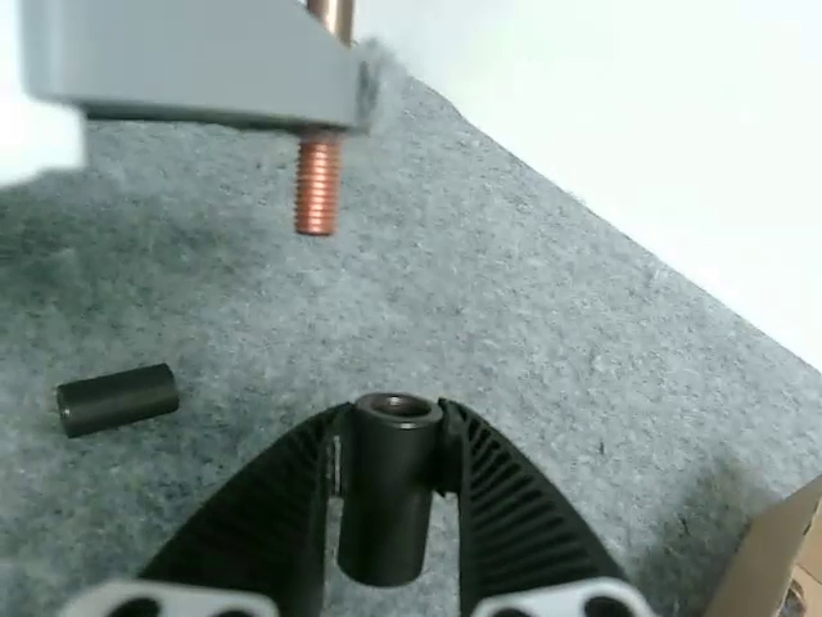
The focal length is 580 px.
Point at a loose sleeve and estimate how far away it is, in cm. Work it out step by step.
Location: (117, 400)
Opposite edges: (111, 374), (124, 424)
Size in the image = √((124 - 111)² + (424 - 374)²) = 52 px
Physical size ≈ 1.7 cm
Distance from the camera = focal length × physical size / size in the image = 580 × 1.7 / 52 = 19.0 cm
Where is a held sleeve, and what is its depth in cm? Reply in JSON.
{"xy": [387, 503], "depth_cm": 11.6}
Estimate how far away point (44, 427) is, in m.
0.184
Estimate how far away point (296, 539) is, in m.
0.085
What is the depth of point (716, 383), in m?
0.337
